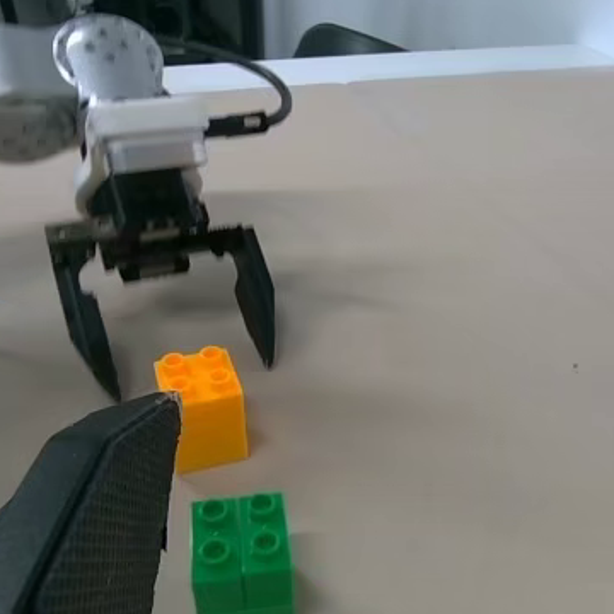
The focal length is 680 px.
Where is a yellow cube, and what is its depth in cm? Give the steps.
Pixel: (203, 377)
Opposite edges: (193, 355), (216, 464)
Size in the image = √((216 − 193)² + (464 − 355)²) = 111 px
True size ≈ 4.6 cm
Distance from the camera = focal length × true size ÷ size in the image = 680 × 4.6 ÷ 111 = 28.2 cm
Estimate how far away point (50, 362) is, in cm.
33.2
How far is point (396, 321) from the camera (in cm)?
36.7
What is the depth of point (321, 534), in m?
0.26
